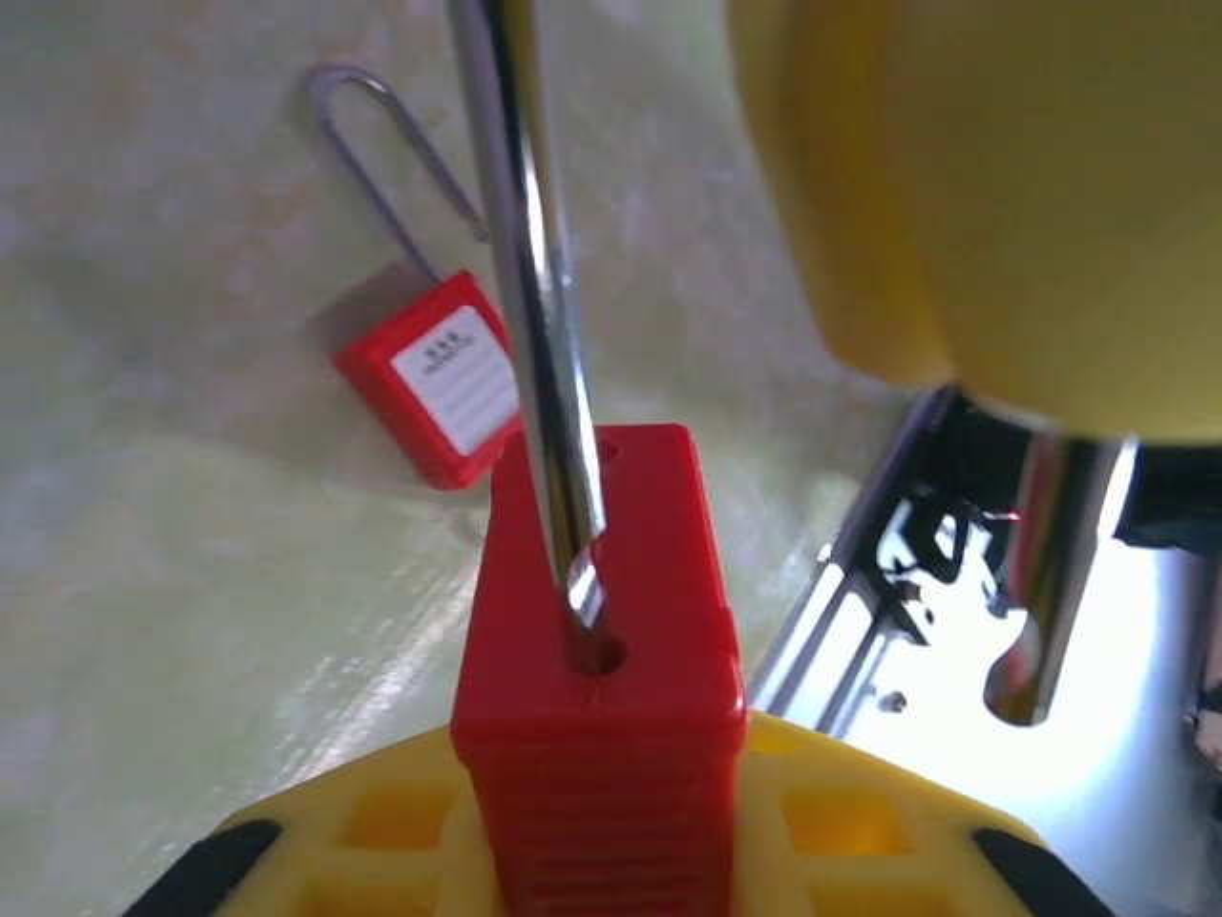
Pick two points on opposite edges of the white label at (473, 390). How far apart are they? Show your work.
Actual span ~ 3.0 cm
Endpoints: (429, 331), (500, 426)
Span in the image = sqrt((500 - 429)**2 + (426 - 331)**2) = 119 px
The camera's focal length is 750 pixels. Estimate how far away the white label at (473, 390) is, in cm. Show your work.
Distance from the camera = focal length * actual span / span in the image = 750 * 3.0 / 119 = 18.9 cm
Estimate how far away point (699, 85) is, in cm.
27.6
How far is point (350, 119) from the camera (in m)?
0.197
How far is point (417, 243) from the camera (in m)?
0.207
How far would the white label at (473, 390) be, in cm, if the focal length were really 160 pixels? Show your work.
Distance from the camera = focal length * actual span / span in the image = 160 * 3.0 / 119 = 4.0 cm
